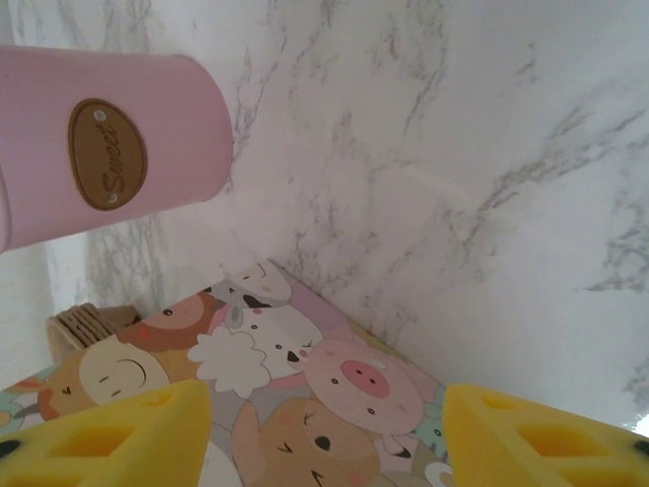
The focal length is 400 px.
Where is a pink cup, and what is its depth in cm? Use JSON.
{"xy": [112, 152], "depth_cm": 20.7}
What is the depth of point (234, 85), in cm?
25.5
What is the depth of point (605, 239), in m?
0.161
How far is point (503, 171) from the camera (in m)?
0.176
